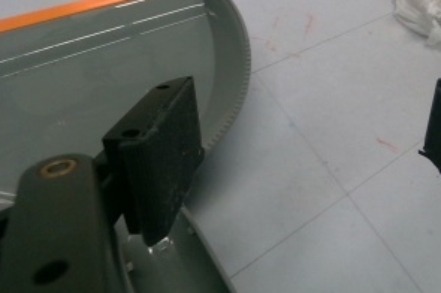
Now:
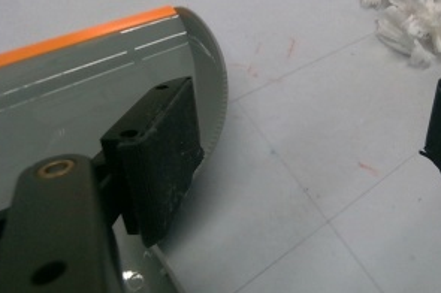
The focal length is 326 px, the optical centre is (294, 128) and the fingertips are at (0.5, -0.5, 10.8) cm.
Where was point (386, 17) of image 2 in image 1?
out of view
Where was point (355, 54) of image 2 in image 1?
[372, 33]
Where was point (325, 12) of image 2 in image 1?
out of view
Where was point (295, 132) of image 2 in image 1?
[314, 106]
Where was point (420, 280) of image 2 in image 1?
[438, 253]
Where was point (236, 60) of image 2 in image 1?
[254, 33]
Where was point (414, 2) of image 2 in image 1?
out of view
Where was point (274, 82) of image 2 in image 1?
[292, 57]
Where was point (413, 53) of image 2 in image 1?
[431, 33]
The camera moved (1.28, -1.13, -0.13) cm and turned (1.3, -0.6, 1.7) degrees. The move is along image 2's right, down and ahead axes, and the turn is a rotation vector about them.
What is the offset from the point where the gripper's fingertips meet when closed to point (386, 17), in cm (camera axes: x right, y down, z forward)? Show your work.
In image 1: out of view, so can't triangulate
Estimated depth ≈ 25.1 cm
Right of the camera ≈ 7.1 cm
Down from the camera ≈ -8.7 cm
From the fingertips = (right, down, depth) − fingertips = (7.1, -8.7, 25.1) − (0.5, -0.5, 10.8) = (6.6, -8.2, 14.3) cm
Between the fingers? no
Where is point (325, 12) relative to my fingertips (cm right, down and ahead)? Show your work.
In image 1: out of view, so can't triangulate
Estimated depth ≈ 25.6 cm
Right of the camera = (x − centre x) × depth ÷ focal length = (325 − 294) × 25.6 ÷ 326 = 2.4 cm
Down from the camera = (y − centre y) × depth ÷ focal length = (12 − 128) × 25.6 ÷ 326 = -9.1 cm
From the fingertips = (right, down, depth) − fingertips = (2.4, -9.1, 25.6) − (0.5, -0.5, 10.8) = (1.9, -8.6, 14.8) cm
Between the fingers? no
